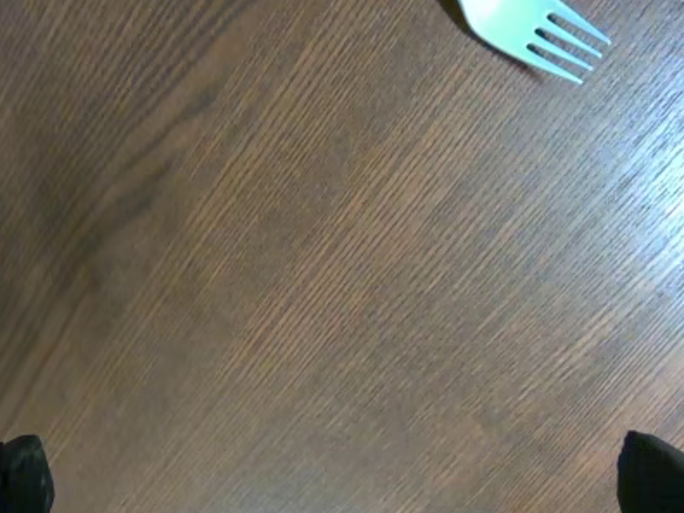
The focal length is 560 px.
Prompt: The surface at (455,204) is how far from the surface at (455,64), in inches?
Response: Roughly 2.1 inches

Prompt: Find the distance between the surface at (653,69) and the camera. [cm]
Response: Roughly 21.6 centimetres

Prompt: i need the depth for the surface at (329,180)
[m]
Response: Roughly 0.229 metres

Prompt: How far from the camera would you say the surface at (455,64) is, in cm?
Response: Roughly 21.7 centimetres

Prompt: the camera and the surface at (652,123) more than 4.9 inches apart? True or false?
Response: True

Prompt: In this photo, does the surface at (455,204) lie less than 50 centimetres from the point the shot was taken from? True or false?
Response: True

